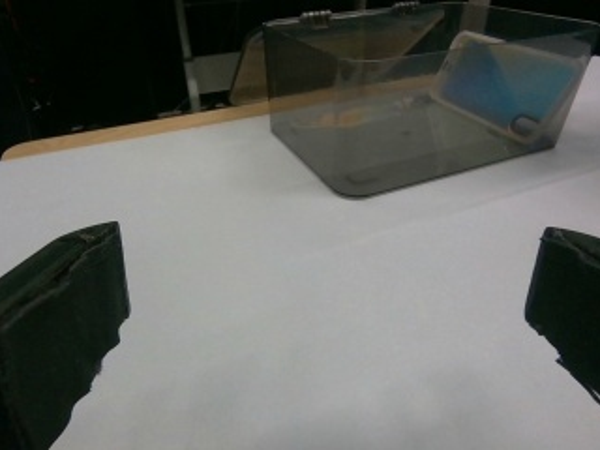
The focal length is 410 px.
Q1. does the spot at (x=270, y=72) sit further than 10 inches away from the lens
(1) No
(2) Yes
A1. 2

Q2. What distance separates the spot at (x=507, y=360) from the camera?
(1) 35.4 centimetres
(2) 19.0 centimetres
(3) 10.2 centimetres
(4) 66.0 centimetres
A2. 2

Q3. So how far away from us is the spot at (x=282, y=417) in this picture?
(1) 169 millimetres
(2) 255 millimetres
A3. 1

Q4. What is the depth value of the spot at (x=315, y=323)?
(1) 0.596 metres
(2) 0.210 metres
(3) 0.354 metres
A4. 2

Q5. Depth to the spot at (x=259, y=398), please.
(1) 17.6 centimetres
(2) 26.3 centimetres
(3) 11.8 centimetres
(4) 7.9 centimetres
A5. 1

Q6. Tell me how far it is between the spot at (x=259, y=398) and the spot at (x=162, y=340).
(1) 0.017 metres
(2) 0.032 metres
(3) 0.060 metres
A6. 3

